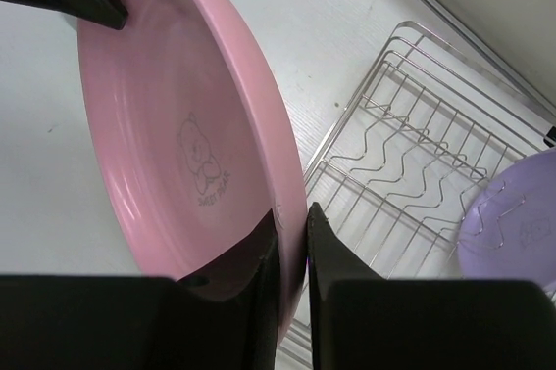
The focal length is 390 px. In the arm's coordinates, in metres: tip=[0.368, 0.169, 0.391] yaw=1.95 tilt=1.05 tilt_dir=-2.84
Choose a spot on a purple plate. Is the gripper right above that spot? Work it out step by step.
Purple plate: at (536, 225)
Going straight down, the gripper lands at: (297, 209)
Error right in the picture ≈ 0.311 m
Error up in the picture ≈ -0.005 m
Picture right, in the arm's axes = (cos(yaw), sin(yaw)) = (cos(1.95), sin(1.95)) = (-0.370, 0.929)
Picture up, in the arm's axes = (-sin(yaw), cos(yaw)) = (-0.929, -0.370)
Move = error right × picture right + error up × picture up = 0.311 × (-0.370, 0.929) + (-0.005) × (-0.929, -0.370) = (-0.110, 0.291) m
Target = tip + move = (0.368, 0.169) + (-0.110, 0.291) = (0.258, 0.460) m
Distance to move = √((-0.110)² + 0.291²) = 0.311 m
Lined up (within 0.02 m)? 0.311 ≥ 0.02, so no
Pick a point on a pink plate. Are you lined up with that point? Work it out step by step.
Pink plate: at (190, 127)
Going straight down, the gripper lands at: (297, 209)
Error right in the picture ≈ -0.051 m
Error up in the picture ≈ 0.043 m
Picture right, in the arm's axes = (cos(yaw), sin(yaw)) = (cos(1.95), sin(1.95)) = (-0.370, 0.929)
Picture up, in the arm's axes = (-sin(yaw), cos(yaw)) = (-0.929, -0.370)
Move = error right × picture right + error up × picture up = -0.051 × (-0.370, 0.929) + 0.043 × (-0.929, -0.370) = (-0.021, -0.063) m
Target = tip + move = (0.368, 0.169) + (-0.021, -0.063) = (0.347, 0.106) m
Distance to move = √((-0.021)² + (-0.063)²) = 0.066 m
Lined up (within 0.02 m)? 0.066 ≥ 0.02, so no
